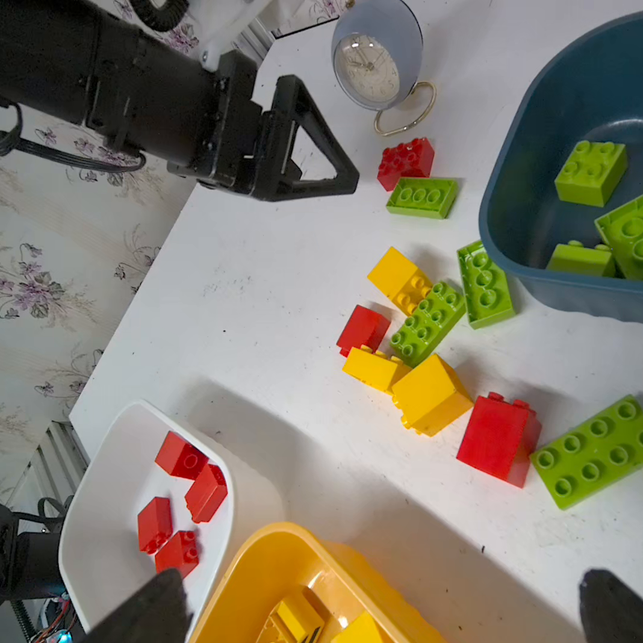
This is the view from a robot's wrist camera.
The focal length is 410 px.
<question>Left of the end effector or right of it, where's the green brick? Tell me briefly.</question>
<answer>With the gripper as reference, the green brick sits to the right.</answer>
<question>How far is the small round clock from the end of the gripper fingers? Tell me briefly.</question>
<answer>The Euclidean distance from the gripper fingertips to the small round clock is 428 mm.</answer>
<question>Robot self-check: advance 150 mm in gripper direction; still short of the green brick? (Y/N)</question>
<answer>N</answer>
